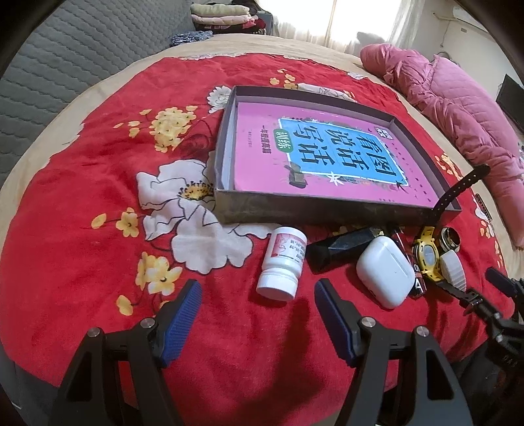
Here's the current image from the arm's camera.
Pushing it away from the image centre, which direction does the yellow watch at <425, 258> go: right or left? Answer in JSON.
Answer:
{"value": "right"}
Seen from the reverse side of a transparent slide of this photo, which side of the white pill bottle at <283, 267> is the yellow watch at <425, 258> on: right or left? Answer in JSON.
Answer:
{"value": "left"}
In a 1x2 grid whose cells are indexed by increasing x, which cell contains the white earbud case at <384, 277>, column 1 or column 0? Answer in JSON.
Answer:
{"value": "column 1"}
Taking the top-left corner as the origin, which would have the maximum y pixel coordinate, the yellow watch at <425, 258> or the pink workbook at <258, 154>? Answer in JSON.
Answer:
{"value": "the yellow watch"}
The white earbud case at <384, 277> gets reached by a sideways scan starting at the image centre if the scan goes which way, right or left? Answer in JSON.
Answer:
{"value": "right"}
